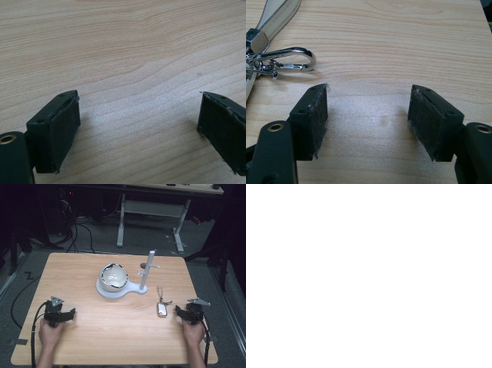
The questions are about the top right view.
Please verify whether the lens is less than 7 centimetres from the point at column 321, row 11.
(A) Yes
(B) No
B

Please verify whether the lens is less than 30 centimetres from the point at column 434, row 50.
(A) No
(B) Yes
B

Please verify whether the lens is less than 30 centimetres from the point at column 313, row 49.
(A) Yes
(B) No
A

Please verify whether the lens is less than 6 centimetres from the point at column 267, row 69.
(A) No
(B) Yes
A

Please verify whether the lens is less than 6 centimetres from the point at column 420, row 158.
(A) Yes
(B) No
B

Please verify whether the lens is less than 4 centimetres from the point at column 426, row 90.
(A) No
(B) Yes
A

